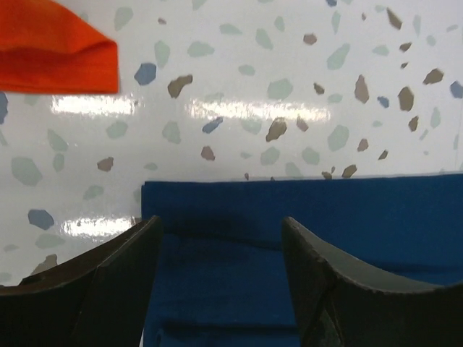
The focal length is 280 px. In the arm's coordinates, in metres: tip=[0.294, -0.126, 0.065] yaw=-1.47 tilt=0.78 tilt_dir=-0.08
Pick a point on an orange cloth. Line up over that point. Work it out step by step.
Orange cloth: pixel (53, 69)
Where the gripper would land: (210, 205)
Error right in the picture ≈ -0.094 m
Error up in the picture ≈ 0.085 m
Picture right, in the arm's axes = (cos(yaw), sin(yaw)) = (cos(-1.47), sin(-1.47)) = (0.101, -0.995)
Picture up, in the arm's axes = (-sin(yaw), cos(yaw)) = (0.995, 0.101)
Move = error right × picture right + error up × picture up = -0.094 × (0.101, -0.995) + 0.085 × (0.995, 0.101) = (0.075, 0.102) m
New position = tip + move = (0.294, -0.126) + (0.075, 0.102) = (0.369, -0.024) m
Distance to move = √(0.075² + 0.102²) = 0.127 m
Lined up before the move (within 0.02 m)? 0.127 ≥ 0.02, so no
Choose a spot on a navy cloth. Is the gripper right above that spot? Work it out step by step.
Navy cloth: pixel (221, 276)
Where the gripper would land: (210, 205)
Error right in the picture ≈ 0.008 m
Error up in the picture ≈ -0.052 m
Picture right, in the arm's axes = (cos(yaw), sin(yaw)) = (cos(-1.47), sin(-1.47)) = (0.101, -0.995)
Picture up, in the arm's axes = (-sin(yaw), cos(yaw)) = (0.995, 0.101)
Move = error right × picture right + error up × picture up = 0.008 × (0.101, -0.995) + (-0.052) × (0.995, 0.101) = (-0.051, -0.013) m
New position = tip + move = (0.294, -0.126) + (-0.051, -0.013) = (0.243, -0.139) m
Distance to move = √((-0.051)² + (-0.013)²) = 0.053 m
Lined up (within 0.02 m)? 0.053 ≥ 0.02, so no
